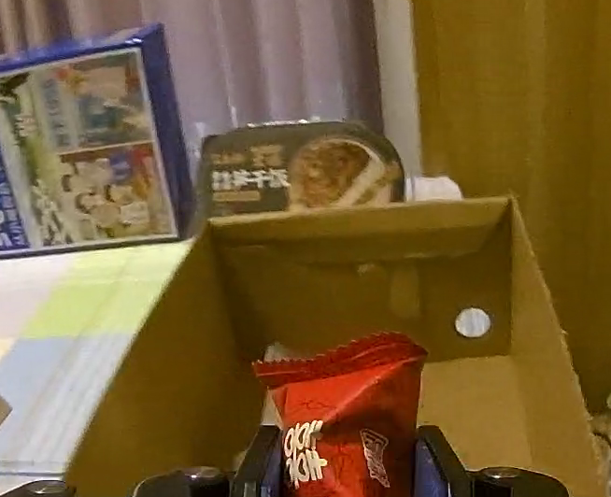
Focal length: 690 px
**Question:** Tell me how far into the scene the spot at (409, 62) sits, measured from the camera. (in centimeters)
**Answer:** 78.6 centimeters from the camera.

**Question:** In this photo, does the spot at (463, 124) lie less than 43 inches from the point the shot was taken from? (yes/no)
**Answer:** Yes

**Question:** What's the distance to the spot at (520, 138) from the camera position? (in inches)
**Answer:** The depth is 31.6 inches.

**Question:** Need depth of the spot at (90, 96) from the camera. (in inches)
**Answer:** 27.0 inches or so.

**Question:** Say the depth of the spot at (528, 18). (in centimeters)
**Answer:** The spot at (528, 18) sits about 73.6 centimeters away.

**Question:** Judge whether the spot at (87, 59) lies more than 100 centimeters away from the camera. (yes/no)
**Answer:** No

